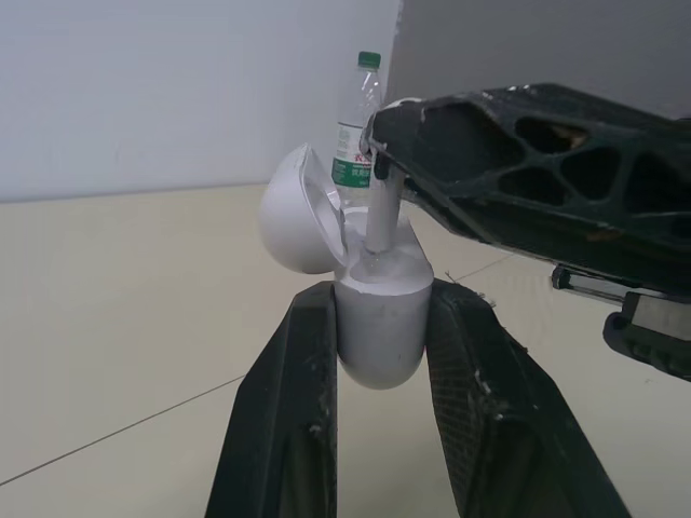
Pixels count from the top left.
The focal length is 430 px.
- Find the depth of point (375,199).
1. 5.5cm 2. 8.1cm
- 2
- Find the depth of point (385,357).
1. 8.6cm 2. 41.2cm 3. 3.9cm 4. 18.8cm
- 1
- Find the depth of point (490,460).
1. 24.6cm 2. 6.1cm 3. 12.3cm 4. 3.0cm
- 2
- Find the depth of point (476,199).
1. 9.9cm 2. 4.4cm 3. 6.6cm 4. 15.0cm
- 3
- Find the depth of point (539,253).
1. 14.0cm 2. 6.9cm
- 2
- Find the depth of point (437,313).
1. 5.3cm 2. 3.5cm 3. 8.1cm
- 3
